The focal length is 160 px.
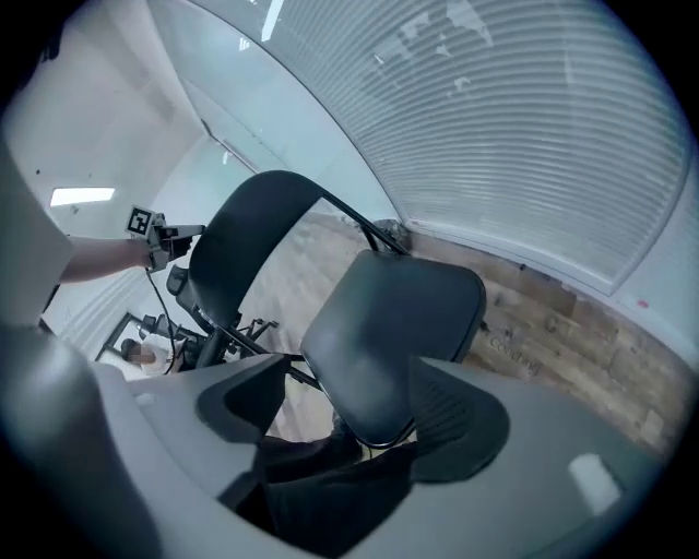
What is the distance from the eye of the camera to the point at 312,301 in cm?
135.0

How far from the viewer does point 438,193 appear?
2.099ft

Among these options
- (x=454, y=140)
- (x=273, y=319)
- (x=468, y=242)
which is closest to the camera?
(x=454, y=140)

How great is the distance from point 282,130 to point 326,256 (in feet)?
3.655

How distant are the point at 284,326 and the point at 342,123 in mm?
1576

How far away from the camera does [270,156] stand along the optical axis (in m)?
1.474

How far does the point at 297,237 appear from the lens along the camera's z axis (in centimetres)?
238.7

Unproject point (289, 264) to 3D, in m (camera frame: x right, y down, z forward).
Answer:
(-0.775, -0.152, 2.063)

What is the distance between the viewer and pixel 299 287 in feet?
5.272

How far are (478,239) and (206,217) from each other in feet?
13.693

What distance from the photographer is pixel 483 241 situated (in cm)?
63.6

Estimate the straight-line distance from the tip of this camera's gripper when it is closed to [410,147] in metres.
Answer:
0.740

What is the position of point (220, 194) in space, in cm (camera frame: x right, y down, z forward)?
(-261.7, -164.9, 262.3)

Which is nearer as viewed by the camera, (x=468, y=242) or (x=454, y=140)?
(x=454, y=140)

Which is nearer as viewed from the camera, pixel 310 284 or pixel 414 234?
pixel 414 234

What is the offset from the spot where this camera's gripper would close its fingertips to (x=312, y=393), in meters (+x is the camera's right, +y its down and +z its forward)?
(-0.225, 0.684, 0.791)

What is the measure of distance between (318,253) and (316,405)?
1333 millimetres

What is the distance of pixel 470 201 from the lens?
547mm

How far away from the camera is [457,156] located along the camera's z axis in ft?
1.411

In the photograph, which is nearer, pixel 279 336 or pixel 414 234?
pixel 414 234

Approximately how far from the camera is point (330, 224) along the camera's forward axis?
1860 millimetres

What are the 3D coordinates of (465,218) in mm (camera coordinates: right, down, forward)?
(530, -263, 641)

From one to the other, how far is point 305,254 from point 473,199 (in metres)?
1.707

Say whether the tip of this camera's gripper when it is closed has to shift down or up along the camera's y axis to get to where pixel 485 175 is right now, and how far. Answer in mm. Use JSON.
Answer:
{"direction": "up", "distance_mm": 393}

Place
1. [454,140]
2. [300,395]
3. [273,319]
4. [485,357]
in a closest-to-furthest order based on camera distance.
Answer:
[454,140] → [485,357] → [300,395] → [273,319]

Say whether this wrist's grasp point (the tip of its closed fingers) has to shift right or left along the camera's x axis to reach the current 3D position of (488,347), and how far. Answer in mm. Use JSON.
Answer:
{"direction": "right", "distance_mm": 529}

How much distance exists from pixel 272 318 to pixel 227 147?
11.267 ft
